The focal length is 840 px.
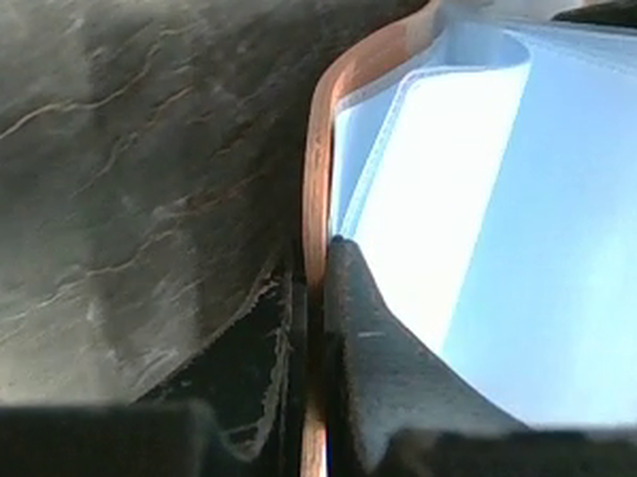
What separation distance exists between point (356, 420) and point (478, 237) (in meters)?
0.10

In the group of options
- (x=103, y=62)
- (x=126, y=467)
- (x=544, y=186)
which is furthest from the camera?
(x=544, y=186)

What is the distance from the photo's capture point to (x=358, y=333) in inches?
3.98

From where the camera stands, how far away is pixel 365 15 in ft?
0.55

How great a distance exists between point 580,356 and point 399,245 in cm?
4.8

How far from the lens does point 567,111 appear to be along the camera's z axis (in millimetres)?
166

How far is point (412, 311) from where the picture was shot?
0.17 meters

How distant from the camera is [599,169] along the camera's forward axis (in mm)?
166

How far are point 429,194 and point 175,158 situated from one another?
0.158 feet

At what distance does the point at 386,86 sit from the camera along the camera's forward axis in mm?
143

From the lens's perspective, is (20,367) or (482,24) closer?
(20,367)

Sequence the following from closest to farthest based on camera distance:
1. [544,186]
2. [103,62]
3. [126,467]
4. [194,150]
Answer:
1. [126,467]
2. [103,62]
3. [194,150]
4. [544,186]

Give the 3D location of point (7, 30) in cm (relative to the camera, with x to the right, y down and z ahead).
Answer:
(-4.3, -2.8, 11.2)

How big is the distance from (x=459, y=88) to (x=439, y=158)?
0.01 metres

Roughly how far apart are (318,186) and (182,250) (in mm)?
36

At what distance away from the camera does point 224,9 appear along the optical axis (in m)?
0.14

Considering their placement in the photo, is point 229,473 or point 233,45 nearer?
point 229,473

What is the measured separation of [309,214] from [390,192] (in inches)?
0.93

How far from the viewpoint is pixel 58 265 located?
13.7 cm

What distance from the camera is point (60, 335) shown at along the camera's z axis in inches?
5.65

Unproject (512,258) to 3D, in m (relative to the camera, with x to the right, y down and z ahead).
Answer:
(0.040, 0.004, 0.174)

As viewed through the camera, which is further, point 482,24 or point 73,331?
point 482,24

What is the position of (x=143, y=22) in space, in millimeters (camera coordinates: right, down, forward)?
(-27, -34, 128)
